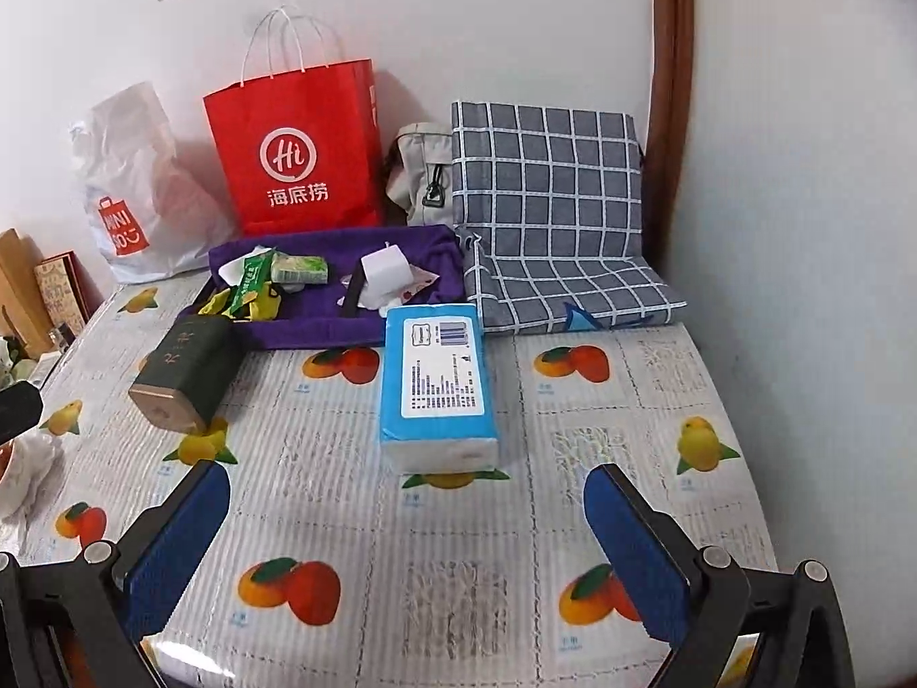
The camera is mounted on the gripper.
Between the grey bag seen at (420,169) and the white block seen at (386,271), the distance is 20.3 cm.
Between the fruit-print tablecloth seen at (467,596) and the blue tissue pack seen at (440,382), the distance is 16.9 cm.
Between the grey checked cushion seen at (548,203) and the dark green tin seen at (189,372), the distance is 46.9 cm.
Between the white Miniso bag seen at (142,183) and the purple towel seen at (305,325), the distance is 34.0 cm.
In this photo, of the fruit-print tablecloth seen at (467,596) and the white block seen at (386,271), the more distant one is the white block.
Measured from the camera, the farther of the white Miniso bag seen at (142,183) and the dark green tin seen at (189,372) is the white Miniso bag.
